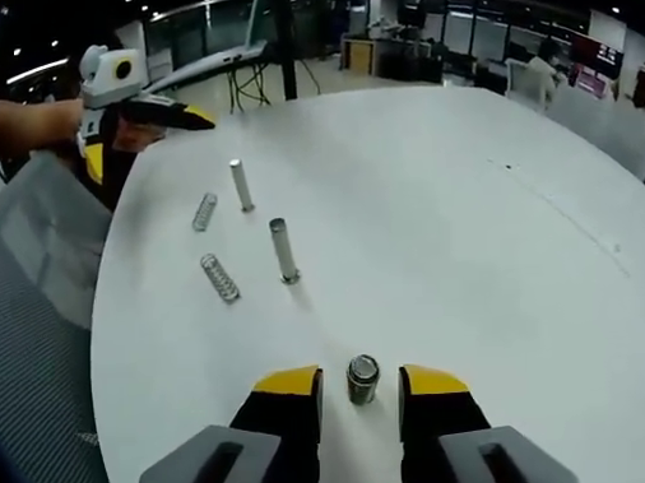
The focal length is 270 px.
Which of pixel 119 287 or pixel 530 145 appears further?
pixel 530 145

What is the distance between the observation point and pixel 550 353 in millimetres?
142

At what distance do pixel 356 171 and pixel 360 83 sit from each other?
449.0 cm

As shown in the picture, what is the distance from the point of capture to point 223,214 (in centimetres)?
29.3

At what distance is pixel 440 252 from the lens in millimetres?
229

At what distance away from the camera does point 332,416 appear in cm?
13.9

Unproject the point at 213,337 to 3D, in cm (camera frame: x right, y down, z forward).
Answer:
(-8.4, 7.1, 18.4)

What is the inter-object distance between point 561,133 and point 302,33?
5433mm

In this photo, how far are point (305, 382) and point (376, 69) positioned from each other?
5.476 meters

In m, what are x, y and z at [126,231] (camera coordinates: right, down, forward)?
(-0.262, -0.016, 0.292)

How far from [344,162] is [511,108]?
2.467ft

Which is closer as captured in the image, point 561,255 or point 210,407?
point 210,407

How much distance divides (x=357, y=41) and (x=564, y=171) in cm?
523.9

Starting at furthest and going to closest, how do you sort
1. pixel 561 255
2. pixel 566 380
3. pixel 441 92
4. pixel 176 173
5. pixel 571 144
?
pixel 441 92 → pixel 571 144 → pixel 176 173 → pixel 561 255 → pixel 566 380

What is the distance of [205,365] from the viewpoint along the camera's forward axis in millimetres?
168

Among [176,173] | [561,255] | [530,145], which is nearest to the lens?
[561,255]

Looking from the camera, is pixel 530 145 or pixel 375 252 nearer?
pixel 375 252

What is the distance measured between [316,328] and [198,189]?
0.265 m

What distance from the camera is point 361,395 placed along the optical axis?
12.8cm

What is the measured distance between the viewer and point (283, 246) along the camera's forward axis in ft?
0.631

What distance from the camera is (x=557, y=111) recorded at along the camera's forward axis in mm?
653

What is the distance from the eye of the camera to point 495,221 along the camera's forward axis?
25.7 cm

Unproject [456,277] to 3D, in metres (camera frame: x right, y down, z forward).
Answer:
(0.113, 0.030, 0.208)
